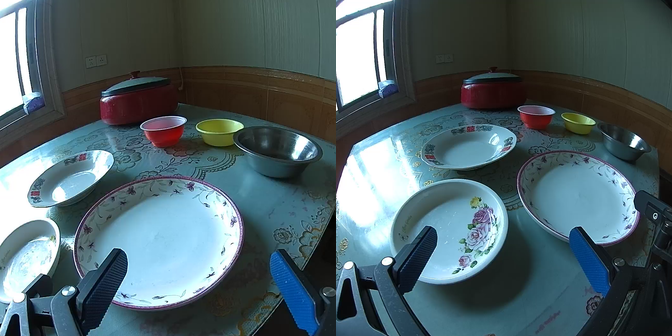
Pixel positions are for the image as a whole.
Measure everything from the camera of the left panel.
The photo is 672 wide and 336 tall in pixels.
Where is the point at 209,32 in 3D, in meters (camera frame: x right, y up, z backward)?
(0.283, 1.133, -1.320)

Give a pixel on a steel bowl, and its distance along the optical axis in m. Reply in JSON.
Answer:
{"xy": [277, 150], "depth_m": 0.378}

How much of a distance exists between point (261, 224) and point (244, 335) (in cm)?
14.7

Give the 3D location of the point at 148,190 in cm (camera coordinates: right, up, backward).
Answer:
(-3.1, -3.5, -30.4)

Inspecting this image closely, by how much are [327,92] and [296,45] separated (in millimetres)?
353

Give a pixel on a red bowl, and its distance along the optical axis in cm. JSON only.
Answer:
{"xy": [165, 130], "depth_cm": 44.6}

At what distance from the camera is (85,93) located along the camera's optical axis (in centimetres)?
134.3

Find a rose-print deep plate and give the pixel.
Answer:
[24,259]

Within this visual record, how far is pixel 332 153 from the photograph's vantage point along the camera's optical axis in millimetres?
378

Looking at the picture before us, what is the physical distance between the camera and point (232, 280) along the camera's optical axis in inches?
6.68

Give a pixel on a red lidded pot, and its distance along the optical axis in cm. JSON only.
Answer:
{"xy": [138, 99], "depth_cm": 66.7}

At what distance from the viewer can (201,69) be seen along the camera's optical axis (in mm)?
1583

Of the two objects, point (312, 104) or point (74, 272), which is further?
point (312, 104)

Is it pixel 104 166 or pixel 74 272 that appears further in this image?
pixel 104 166

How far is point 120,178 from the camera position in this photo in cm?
38.8

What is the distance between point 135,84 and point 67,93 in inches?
35.92

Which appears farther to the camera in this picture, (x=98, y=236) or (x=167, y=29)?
(x=167, y=29)

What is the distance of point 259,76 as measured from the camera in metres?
1.183

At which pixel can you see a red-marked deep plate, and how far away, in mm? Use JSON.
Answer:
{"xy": [72, 178], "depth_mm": 403}

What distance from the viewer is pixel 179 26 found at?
152.1 centimetres

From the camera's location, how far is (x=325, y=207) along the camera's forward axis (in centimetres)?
22.9

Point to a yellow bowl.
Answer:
[220,131]

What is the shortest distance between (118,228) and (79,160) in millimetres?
247
